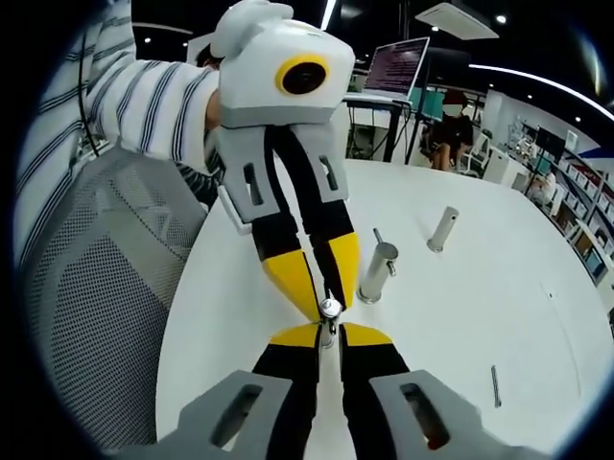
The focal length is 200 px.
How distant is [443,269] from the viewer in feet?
0.750

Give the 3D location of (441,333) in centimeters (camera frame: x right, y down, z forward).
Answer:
(12.4, 10.2, 16.1)

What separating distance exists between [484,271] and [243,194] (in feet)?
1.057

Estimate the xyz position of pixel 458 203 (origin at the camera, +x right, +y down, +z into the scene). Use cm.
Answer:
(31.2, -6.8, 37.8)

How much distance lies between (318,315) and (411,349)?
4.35 inches

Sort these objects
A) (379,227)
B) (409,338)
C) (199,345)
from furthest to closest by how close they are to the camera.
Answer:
(379,227), (409,338), (199,345)

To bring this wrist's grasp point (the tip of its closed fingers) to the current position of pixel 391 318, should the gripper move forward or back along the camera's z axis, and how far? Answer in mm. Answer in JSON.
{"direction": "forward", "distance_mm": 52}

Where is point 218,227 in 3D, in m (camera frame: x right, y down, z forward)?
(-0.144, -0.009, 0.263)

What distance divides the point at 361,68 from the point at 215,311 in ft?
19.407

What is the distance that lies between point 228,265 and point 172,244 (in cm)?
9.4

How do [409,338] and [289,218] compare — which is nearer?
[289,218]

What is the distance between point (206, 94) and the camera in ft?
0.382

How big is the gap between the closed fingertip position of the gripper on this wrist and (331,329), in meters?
0.005

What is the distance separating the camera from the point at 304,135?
12.6cm

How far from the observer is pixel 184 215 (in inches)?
9.72

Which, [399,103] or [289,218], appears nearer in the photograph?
[289,218]

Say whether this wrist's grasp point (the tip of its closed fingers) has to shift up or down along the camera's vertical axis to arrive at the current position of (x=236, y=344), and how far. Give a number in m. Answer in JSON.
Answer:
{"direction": "down", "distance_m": 0.035}

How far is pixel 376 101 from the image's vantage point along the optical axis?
17.38 inches

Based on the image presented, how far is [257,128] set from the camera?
0.110 m

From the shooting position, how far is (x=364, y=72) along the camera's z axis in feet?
13.081

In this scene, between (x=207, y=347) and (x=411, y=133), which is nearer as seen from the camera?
(x=207, y=347)

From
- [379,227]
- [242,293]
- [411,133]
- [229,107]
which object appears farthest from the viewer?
[411,133]

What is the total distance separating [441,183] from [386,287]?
0.398 meters

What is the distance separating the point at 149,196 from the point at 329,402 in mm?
297

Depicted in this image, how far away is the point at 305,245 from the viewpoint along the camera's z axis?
24.9 centimetres

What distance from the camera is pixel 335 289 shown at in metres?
0.121

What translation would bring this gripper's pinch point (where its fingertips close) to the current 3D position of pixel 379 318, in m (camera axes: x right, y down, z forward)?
(0.053, 0.020, 0.052)
